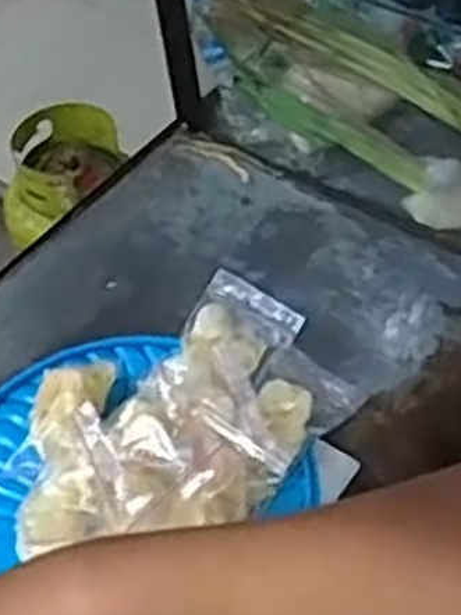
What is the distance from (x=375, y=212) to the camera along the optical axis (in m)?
0.98

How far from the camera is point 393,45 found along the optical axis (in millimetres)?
989

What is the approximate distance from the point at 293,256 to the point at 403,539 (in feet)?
2.00

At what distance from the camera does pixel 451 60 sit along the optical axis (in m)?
1.00

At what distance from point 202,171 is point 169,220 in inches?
2.57

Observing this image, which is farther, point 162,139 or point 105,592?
point 162,139

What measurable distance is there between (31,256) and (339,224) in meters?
0.29

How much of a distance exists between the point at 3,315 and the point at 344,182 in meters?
0.34

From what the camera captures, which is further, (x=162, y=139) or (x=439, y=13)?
(x=162, y=139)

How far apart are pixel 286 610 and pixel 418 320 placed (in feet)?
1.97

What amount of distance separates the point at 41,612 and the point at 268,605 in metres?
0.07

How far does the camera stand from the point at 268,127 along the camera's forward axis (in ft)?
3.34

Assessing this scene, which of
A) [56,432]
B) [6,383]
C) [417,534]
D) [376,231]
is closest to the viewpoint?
[417,534]

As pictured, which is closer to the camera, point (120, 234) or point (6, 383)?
point (6, 383)

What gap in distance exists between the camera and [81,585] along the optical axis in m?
0.32

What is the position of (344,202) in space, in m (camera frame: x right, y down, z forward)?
(0.109, -0.100, 0.991)

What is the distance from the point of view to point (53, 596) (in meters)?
0.32

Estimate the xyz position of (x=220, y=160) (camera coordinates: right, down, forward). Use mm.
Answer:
(-10, -149, 1049)

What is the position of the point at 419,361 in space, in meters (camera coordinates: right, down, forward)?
(0.161, 0.044, 0.895)

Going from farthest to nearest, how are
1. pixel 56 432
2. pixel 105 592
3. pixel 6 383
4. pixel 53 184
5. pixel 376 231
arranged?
pixel 53 184 → pixel 376 231 → pixel 6 383 → pixel 56 432 → pixel 105 592

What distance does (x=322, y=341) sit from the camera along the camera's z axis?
90.4 cm

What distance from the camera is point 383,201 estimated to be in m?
1.01

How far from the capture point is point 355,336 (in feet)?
2.98
